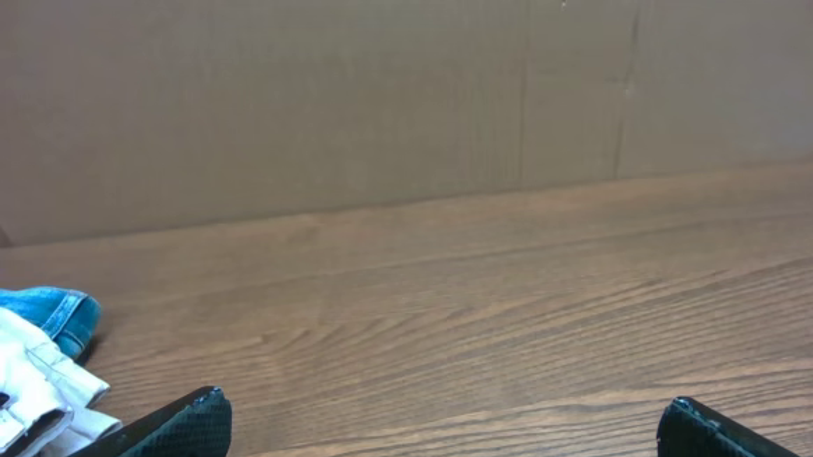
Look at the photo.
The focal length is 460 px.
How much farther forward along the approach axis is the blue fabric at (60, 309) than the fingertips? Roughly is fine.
22 centimeters
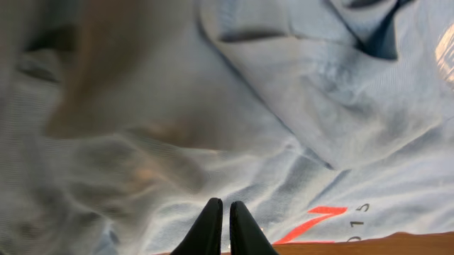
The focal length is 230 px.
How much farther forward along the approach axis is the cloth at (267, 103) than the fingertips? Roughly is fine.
4 centimeters
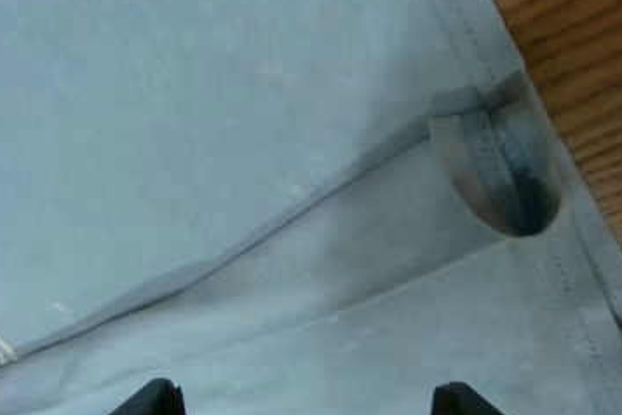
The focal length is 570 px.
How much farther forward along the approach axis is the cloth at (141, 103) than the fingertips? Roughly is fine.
12 centimeters
